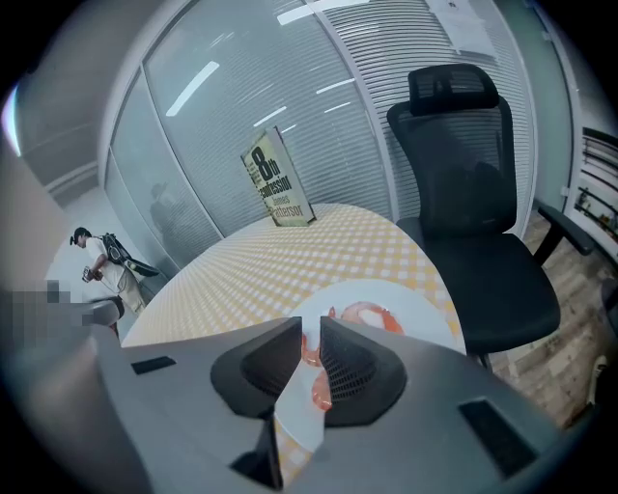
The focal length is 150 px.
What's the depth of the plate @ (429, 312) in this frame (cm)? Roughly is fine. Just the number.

10

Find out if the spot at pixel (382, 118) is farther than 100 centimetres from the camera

no

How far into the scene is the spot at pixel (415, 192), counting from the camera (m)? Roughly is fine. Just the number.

0.57

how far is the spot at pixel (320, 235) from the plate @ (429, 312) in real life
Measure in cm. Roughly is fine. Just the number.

24

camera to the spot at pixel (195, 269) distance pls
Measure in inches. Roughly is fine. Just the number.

20

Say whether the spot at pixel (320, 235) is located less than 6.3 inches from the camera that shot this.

no

